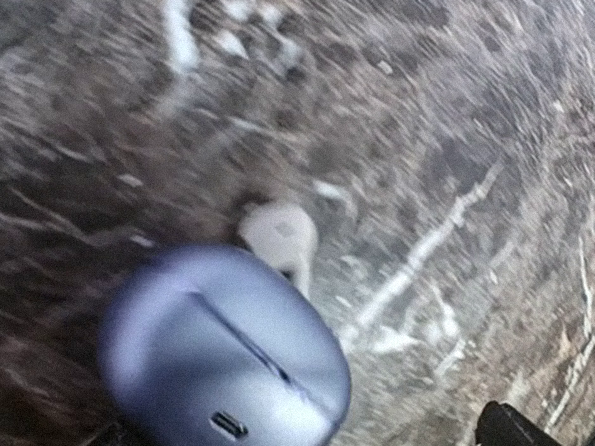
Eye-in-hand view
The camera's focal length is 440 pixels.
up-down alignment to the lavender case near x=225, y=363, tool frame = 2.9 cm up
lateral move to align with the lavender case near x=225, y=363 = 1.8 cm to the left
